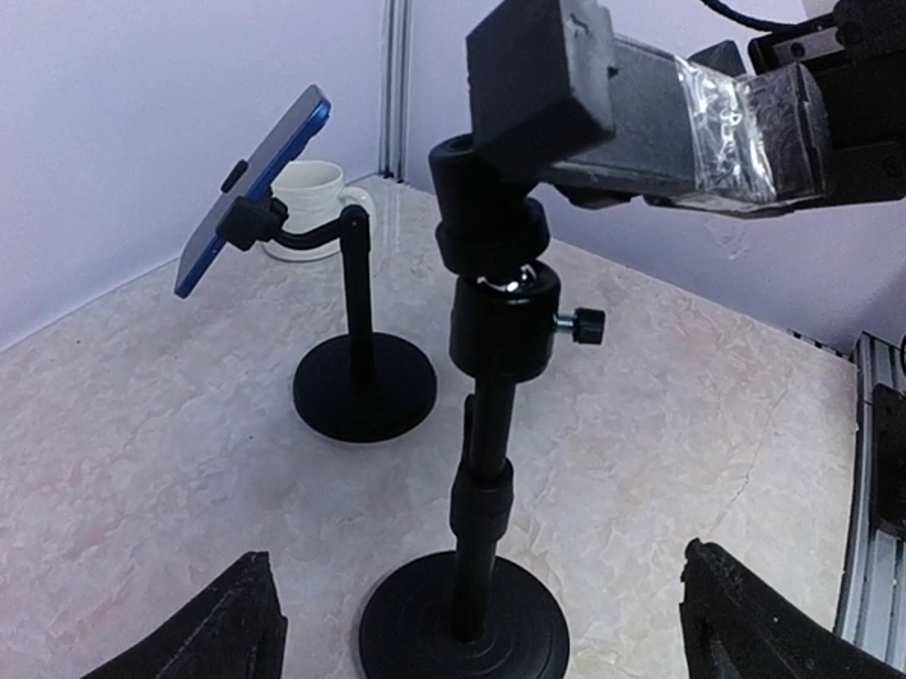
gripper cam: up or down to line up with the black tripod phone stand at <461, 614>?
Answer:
Down.
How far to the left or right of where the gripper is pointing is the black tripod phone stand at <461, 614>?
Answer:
Left by 0.7 cm.
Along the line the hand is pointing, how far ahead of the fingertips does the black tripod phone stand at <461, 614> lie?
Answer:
8.2 cm.
